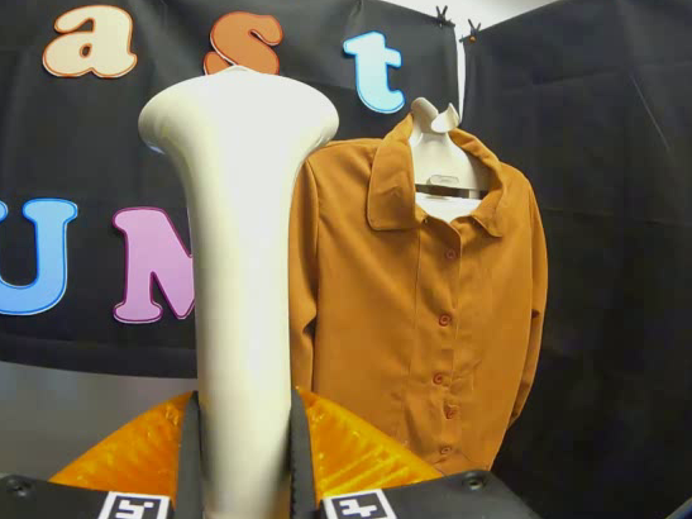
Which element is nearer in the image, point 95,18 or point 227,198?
point 227,198

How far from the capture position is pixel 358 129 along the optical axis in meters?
1.114

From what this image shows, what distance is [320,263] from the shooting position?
0.494 metres

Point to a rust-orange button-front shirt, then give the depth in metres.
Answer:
(423, 299), 0.536 metres

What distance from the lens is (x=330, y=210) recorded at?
496 millimetres

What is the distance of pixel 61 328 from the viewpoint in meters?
0.801

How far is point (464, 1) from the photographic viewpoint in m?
1.317

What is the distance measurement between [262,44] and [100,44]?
1.403ft

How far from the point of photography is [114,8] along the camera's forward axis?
73.1 centimetres

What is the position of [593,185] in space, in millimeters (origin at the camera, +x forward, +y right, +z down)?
(904, 644, -183)

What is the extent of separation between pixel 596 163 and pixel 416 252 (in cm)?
71.0

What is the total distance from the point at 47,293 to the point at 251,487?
0.930 m

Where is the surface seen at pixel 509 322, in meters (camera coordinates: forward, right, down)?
(0.588, 0.249, 0.111)

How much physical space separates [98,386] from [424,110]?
0.674 meters

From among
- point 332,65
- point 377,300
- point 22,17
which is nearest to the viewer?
point 377,300

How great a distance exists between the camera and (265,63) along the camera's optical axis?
0.953m

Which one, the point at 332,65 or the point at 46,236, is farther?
the point at 332,65

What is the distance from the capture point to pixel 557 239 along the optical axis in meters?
1.016
